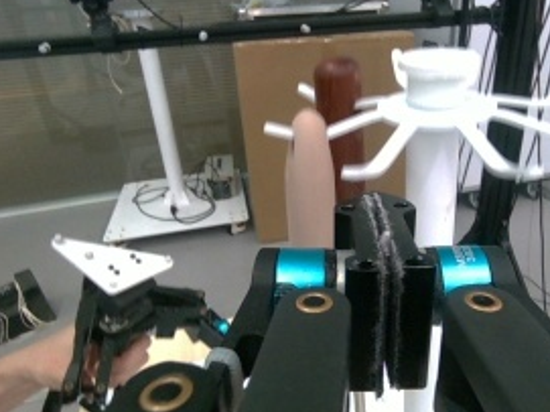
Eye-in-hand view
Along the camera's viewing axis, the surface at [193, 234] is 86 in out.
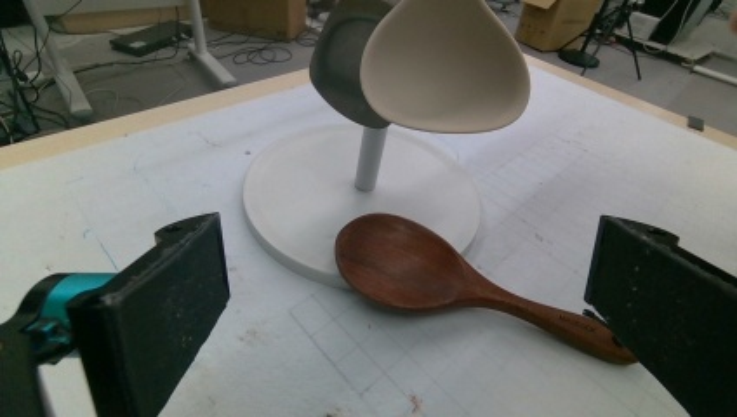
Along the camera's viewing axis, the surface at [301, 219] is 12 in out.
